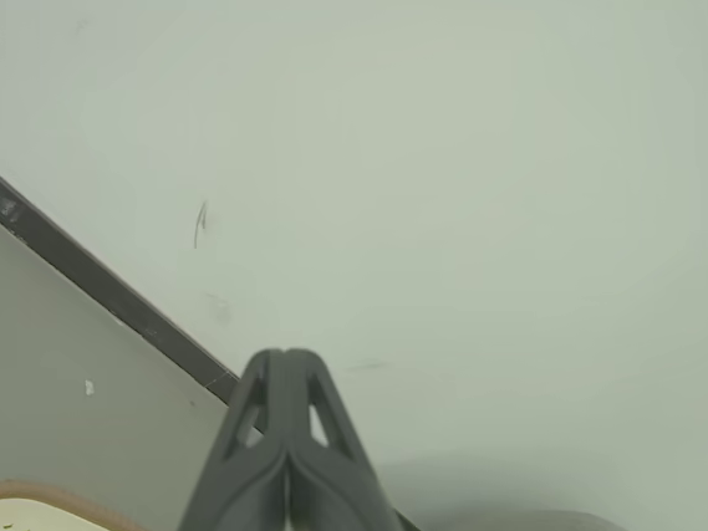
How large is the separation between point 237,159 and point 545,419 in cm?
46.8

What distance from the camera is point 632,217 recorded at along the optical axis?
57.5 cm

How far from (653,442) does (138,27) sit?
71.3cm

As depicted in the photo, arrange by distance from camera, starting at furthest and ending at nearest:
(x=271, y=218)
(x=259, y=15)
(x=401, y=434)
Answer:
(x=401, y=434) → (x=271, y=218) → (x=259, y=15)

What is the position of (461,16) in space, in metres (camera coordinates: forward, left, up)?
(0.488, -0.084, 0.196)

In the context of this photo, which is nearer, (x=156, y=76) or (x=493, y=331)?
(x=156, y=76)

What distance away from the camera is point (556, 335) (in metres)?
0.658

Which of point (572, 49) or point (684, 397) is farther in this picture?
point (684, 397)

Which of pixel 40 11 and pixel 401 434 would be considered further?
pixel 401 434

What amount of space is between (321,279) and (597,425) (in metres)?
0.373

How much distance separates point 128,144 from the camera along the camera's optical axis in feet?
1.868

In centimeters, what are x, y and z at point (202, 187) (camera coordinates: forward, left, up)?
(59.0, 14.9, 7.7)

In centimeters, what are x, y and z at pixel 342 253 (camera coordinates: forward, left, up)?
(62.2, 1.1, 1.2)

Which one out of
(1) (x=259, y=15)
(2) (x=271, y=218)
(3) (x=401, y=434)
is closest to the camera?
(1) (x=259, y=15)

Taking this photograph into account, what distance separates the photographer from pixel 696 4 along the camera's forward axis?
18.59 inches

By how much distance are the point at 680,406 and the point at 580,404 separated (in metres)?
0.105

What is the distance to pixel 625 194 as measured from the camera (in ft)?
1.849

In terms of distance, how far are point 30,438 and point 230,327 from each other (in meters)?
0.249

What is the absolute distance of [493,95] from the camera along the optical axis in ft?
1.711

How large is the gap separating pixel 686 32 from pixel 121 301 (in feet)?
1.948

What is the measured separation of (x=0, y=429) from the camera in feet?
1.606

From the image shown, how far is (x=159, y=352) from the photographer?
696 mm

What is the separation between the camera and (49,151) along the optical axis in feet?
1.897
